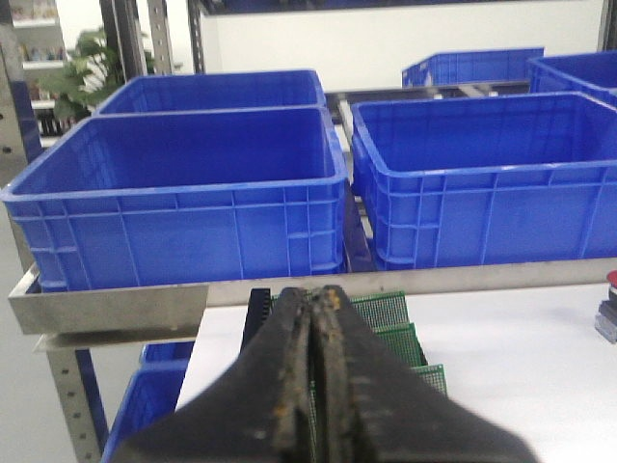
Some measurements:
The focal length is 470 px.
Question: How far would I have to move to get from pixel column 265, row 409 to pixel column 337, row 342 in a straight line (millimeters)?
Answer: 28

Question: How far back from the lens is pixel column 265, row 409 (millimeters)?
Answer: 64

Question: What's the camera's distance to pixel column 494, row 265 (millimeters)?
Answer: 654

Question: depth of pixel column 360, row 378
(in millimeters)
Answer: 75

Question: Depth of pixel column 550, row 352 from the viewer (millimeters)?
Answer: 531

